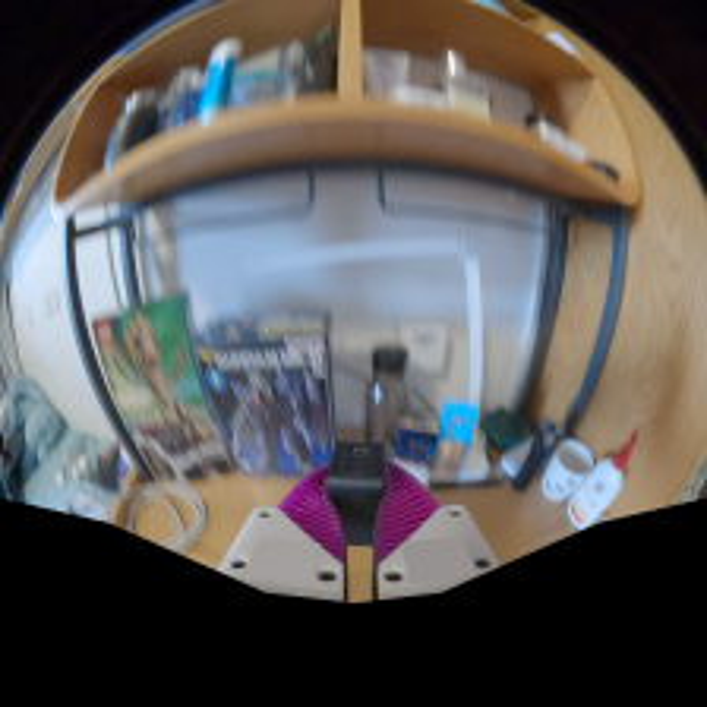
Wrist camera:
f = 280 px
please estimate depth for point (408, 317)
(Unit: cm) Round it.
52
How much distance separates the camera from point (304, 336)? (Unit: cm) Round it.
33
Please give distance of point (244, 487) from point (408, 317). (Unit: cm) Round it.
46
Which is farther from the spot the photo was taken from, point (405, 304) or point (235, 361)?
point (405, 304)
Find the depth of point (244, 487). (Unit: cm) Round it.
46
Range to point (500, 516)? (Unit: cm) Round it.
37
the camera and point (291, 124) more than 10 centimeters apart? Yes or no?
Yes.
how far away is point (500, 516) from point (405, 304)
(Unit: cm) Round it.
44
